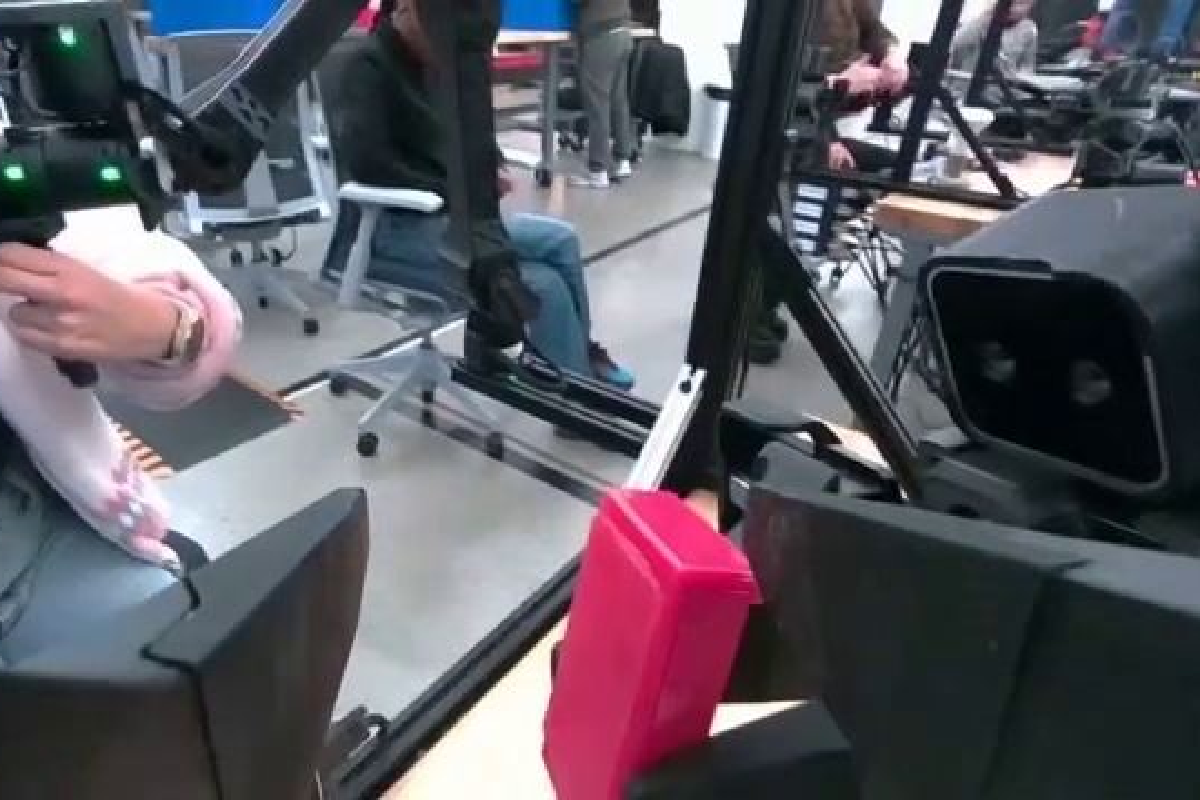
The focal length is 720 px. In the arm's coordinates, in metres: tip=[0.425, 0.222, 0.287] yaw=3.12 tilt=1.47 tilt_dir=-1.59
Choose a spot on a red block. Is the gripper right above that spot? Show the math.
Red block: at (665, 592)
Going straight down, the gripper lands at: (546, 755)
Error right in the image ≈ 0.015 m
Error up in the image ≈ -0.005 m (measured parallel to the ground, though from here the point appears above the landing spot)
Image right, in the arm's axes = (cos(yaw), sin(yaw)) = (cos(3.12), sin(3.12)) = (-1.000, 0.022)
Image up, in the arm's axes = (-sin(yaw), cos(yaw)) = (-0.022, -1.000)
Move = error right · image right + error up · image up = 0.015 · (-1.000, 0.022) + (-0.005) · (-0.022, -1.000) = (-0.015, 0.005) m
New position = tip + move = (0.425, 0.222) + (-0.015, 0.005) = (0.410, 0.227) m
Distance to move = √((-0.015)² + 0.005²) = 0.016 m
Lined up (within 0.02 m)? 0.016 < 0.02, so yes
